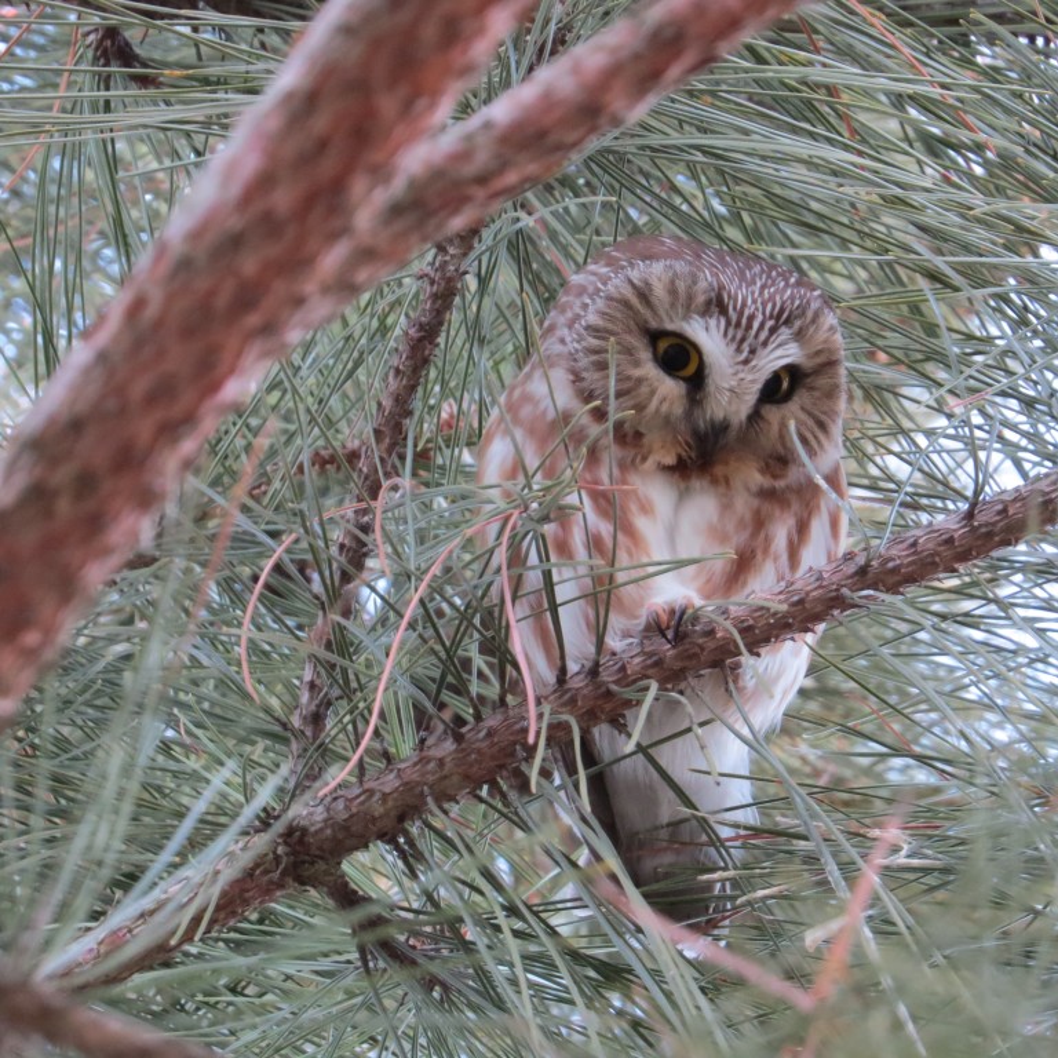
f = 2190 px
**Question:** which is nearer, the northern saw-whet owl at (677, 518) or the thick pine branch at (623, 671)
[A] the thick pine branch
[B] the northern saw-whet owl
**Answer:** A

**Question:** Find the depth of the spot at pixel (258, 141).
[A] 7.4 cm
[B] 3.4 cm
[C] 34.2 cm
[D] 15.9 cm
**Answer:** C

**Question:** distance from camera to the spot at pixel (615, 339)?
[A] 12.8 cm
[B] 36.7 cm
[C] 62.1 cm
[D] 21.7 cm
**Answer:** C

